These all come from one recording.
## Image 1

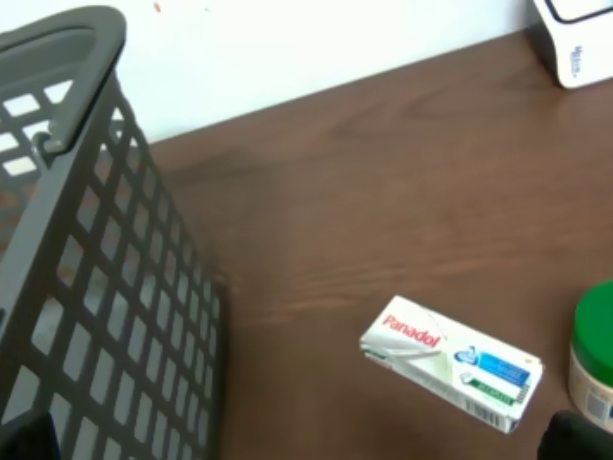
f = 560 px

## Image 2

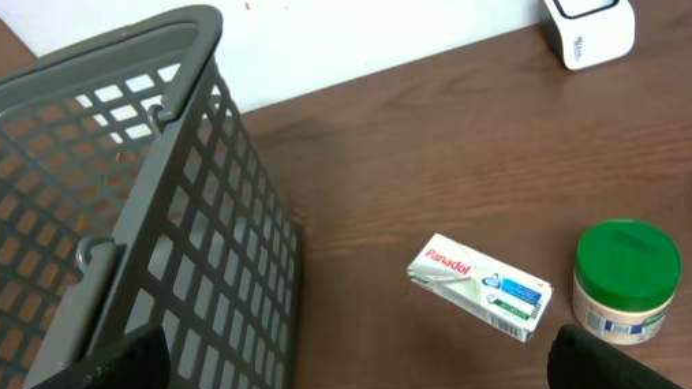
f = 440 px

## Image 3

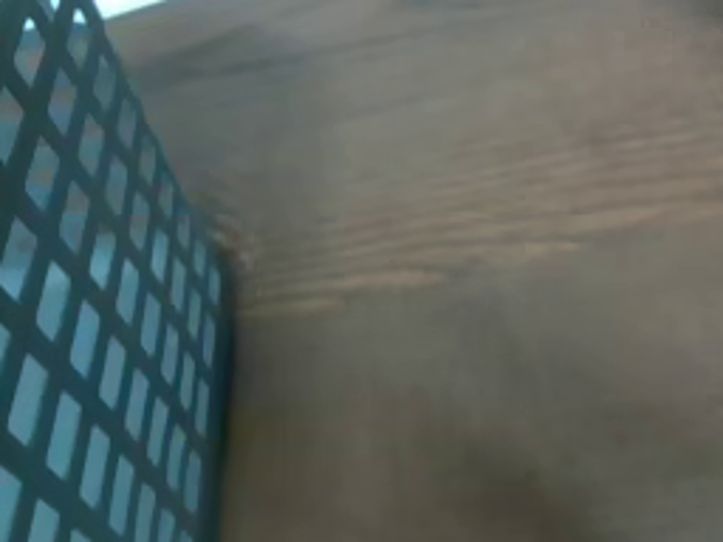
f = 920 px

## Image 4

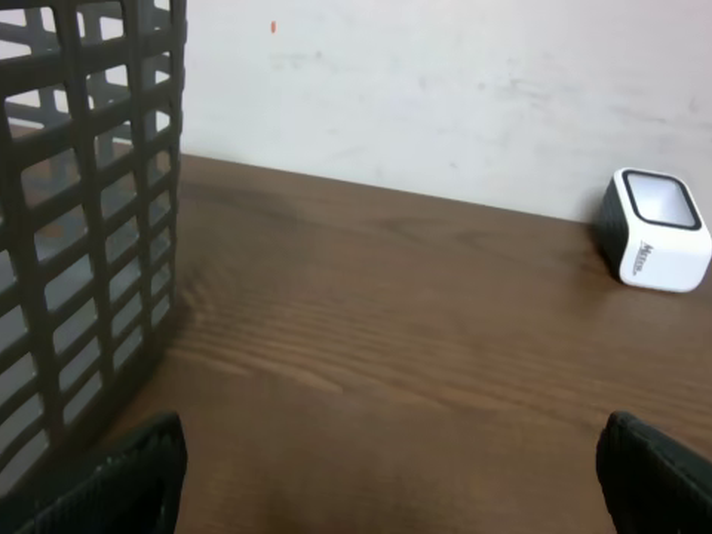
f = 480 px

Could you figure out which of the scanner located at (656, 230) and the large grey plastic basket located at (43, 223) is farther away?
scanner
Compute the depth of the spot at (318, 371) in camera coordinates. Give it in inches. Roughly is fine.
13
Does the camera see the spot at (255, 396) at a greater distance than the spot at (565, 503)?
Yes
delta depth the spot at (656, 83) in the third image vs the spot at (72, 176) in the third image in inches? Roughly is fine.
8
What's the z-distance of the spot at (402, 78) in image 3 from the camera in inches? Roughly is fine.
23
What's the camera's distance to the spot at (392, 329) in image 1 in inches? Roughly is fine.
17
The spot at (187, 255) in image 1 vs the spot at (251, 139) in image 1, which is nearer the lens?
spot at (187, 255) in image 1
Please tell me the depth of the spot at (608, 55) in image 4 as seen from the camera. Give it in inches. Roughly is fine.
19
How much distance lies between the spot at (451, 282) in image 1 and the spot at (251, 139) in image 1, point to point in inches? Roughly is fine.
13
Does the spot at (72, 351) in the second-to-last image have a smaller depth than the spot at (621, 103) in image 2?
Yes
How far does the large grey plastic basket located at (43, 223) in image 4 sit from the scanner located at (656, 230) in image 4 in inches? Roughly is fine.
19
